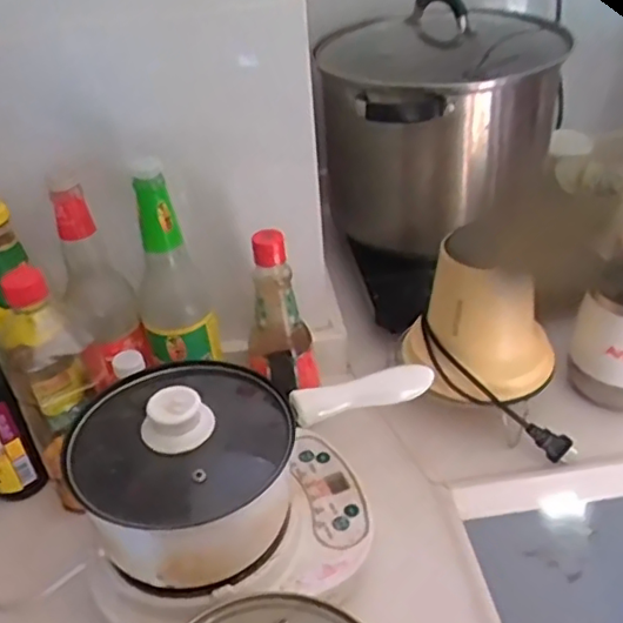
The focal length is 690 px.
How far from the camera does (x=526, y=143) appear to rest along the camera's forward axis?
0.834 meters

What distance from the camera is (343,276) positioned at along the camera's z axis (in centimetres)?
83.7

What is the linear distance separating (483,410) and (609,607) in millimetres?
447

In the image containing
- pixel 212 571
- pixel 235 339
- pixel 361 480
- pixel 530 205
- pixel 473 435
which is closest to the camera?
pixel 212 571

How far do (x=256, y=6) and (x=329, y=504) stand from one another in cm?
44.8

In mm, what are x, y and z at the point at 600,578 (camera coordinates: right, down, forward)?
(361, 335, 878)

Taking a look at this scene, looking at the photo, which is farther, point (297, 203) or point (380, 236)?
point (380, 236)

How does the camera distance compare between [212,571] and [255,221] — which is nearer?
[212,571]

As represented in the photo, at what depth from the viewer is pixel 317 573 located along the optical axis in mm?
535

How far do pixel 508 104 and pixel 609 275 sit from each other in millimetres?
227

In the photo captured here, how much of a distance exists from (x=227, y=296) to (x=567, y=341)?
1.164ft

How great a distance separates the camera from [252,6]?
636 millimetres

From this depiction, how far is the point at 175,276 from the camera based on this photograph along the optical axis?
0.637 m

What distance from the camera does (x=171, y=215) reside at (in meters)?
0.601

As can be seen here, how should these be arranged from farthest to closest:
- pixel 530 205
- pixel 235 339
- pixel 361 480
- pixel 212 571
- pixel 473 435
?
pixel 530 205 → pixel 235 339 → pixel 473 435 → pixel 361 480 → pixel 212 571

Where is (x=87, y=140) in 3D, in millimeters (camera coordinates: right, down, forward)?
(-202, -154, 622)

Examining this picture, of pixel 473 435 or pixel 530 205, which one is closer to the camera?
pixel 473 435

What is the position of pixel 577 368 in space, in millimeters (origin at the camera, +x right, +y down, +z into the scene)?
(272, 58, 718)

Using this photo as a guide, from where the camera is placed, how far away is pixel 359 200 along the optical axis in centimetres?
89.9

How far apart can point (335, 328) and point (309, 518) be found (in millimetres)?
260

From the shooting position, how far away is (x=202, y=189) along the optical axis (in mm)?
688

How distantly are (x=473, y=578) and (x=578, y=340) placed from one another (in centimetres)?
27.2

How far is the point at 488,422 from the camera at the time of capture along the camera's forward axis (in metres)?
0.666
